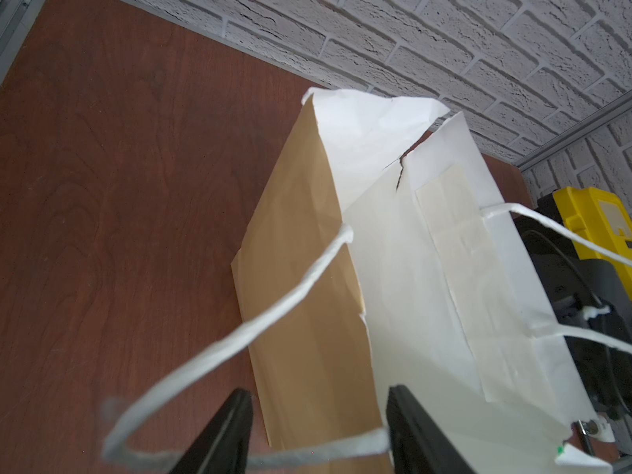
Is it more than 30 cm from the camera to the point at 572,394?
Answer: No.
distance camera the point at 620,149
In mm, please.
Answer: 636 mm.
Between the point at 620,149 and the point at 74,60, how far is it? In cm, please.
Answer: 110.4 cm.
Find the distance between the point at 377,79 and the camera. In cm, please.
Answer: 59.2 cm.
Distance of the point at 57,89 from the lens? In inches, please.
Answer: 13.5 in.
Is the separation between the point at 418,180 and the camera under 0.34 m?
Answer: Yes.
